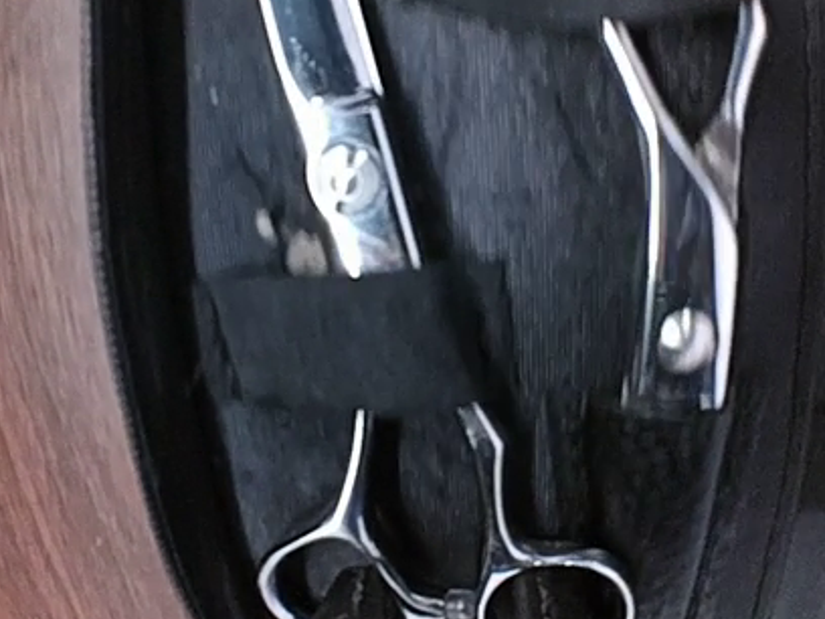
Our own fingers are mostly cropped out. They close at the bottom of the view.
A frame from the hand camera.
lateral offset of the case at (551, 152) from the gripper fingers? Centering the tool tip on the case at (551, 152) calls for a sideways translation of 1.2 cm to the right.
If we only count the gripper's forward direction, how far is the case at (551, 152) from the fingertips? To be level with the case at (551, 152), the gripper must still advance 1.4 cm.
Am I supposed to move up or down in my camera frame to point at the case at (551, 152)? In the wrist camera frame, the gripper points at the case at (551, 152) by going up.
